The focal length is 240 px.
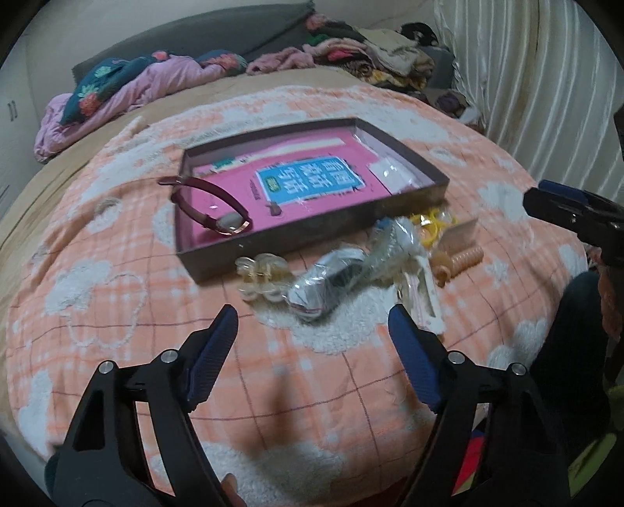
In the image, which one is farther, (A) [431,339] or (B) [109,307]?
(B) [109,307]

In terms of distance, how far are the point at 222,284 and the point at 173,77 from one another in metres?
1.426

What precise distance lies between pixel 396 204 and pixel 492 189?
233 millimetres

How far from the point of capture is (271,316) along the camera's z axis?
0.184m

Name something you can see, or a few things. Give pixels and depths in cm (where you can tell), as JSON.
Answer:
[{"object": "curtain", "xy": [546, 98]}, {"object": "maroon-strap watch", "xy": [218, 211], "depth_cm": 25.9}, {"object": "shallow dark box", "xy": [441, 183], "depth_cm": 24.1}]

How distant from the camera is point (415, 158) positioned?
11.54 inches

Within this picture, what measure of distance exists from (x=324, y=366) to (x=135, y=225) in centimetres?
28.1

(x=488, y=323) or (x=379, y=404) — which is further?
(x=488, y=323)

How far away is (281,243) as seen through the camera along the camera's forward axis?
206mm

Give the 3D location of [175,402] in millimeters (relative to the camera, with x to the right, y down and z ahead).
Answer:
(-37, 42, 48)

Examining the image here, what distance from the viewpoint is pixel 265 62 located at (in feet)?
3.648

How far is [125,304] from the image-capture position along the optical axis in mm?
175

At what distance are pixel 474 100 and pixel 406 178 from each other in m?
1.780

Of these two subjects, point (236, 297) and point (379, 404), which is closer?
point (379, 404)

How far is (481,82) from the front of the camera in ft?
3.556

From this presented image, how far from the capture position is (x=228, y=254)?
0.622ft

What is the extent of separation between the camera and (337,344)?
0.170 m

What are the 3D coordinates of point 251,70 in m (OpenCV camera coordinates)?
(-0.349, -1.038, 1.083)
